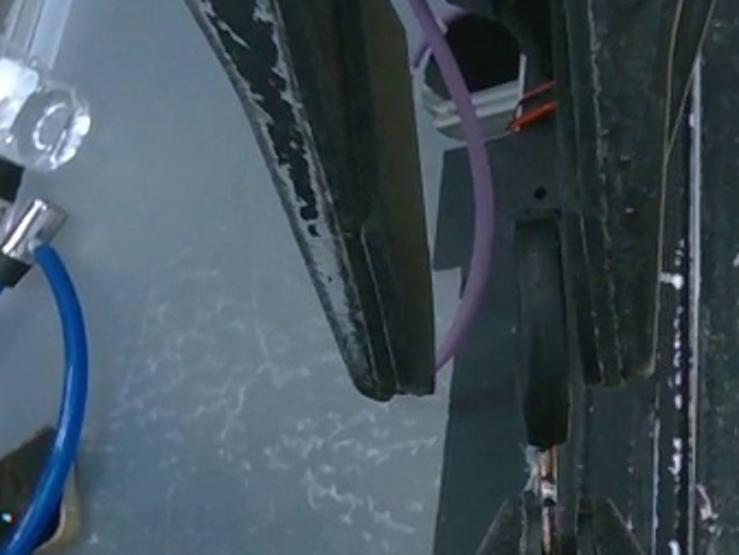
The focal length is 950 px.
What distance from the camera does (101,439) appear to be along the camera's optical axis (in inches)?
22.95

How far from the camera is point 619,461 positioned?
0.372 meters

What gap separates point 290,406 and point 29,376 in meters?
0.233

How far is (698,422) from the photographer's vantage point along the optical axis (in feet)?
1.179

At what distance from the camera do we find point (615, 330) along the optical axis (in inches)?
4.08

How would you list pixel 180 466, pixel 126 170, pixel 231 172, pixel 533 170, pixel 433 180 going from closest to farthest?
1. pixel 533 170
2. pixel 433 180
3. pixel 180 466
4. pixel 231 172
5. pixel 126 170

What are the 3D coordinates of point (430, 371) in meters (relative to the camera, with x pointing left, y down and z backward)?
(-0.008, 0.012, -0.120)

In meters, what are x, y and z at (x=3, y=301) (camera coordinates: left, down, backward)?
(0.241, 0.017, -0.710)

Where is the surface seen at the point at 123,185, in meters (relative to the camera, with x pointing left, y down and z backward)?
(0.155, -0.060, -0.673)

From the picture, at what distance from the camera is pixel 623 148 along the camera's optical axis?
0.308ft

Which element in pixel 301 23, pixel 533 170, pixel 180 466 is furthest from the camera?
pixel 180 466

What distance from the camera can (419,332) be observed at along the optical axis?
117mm

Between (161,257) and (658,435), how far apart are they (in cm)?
35.2

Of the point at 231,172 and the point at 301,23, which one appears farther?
the point at 231,172

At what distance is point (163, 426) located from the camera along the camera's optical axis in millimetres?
554

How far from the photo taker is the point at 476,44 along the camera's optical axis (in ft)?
1.568

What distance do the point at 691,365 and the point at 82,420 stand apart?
0.358 metres

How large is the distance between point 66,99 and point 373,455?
41.7 cm

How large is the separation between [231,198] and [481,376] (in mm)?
229

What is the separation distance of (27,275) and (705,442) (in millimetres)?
499

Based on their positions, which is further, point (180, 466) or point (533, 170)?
point (180, 466)

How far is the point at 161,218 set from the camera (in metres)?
0.631
